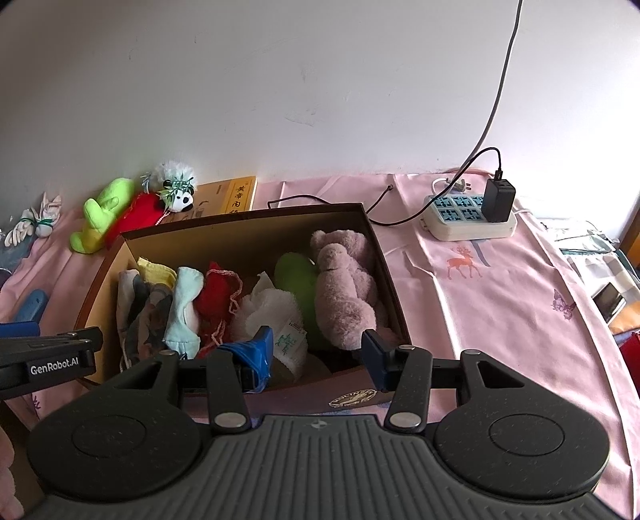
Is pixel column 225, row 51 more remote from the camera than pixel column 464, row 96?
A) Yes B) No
B
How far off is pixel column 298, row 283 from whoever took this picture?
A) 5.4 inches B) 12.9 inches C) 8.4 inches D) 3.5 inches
B
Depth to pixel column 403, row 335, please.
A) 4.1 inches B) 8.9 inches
B
